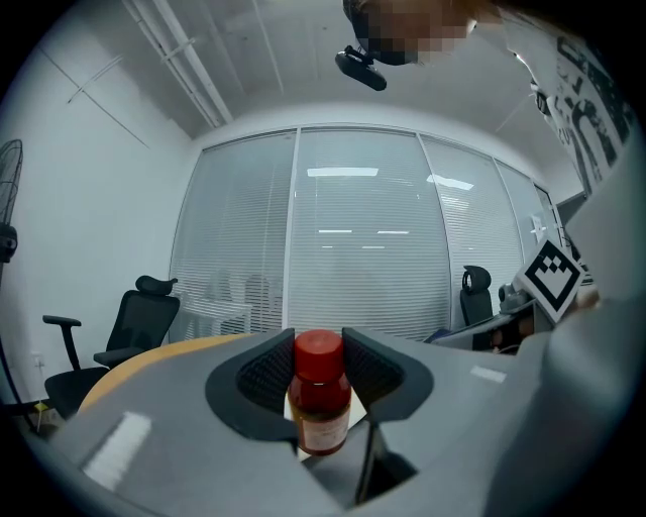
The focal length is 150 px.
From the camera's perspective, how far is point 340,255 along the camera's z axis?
0.94 meters

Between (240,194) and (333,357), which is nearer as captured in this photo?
(333,357)

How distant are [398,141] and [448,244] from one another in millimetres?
981

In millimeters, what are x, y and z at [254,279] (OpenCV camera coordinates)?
(-439, 138, 950)

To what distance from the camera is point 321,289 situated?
912 millimetres

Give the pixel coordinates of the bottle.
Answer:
(321,405)

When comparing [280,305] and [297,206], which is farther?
[297,206]

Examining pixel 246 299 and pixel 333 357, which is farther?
pixel 246 299

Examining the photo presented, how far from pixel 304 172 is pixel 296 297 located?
2.961 feet

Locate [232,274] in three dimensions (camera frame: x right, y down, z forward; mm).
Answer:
(-614, 110, 964)

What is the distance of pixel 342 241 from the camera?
0.95 metres

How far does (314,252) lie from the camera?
3.121ft

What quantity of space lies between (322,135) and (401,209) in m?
0.92

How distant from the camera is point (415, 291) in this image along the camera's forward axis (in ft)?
2.86

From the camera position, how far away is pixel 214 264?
0.98 meters

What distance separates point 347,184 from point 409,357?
1128mm

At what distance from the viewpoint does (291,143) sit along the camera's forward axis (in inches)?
44.29

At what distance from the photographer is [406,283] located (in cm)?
88.5
